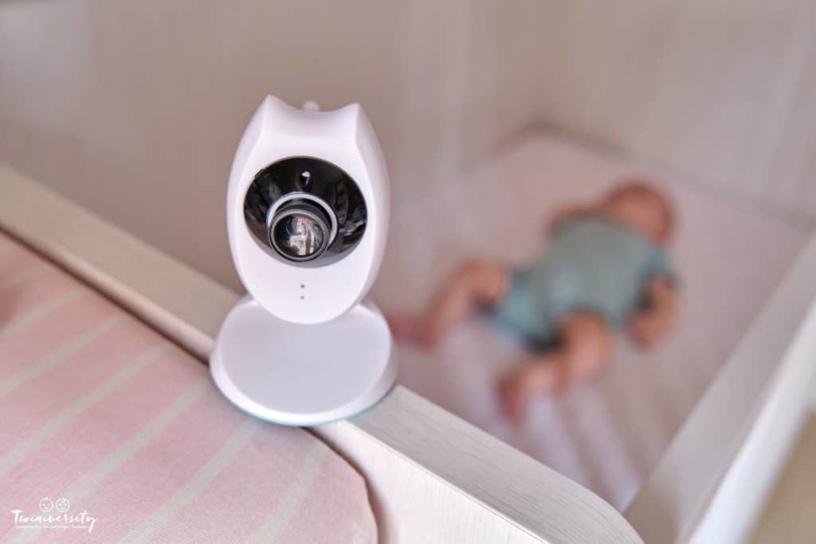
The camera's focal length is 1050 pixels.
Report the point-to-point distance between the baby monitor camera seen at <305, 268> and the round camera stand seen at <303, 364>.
0.035m
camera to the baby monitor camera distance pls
0.378m
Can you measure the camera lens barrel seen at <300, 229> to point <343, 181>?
0.022m
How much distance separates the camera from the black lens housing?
0.355m
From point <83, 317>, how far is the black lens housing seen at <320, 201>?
0.113m
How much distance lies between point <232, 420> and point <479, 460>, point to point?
0.088m
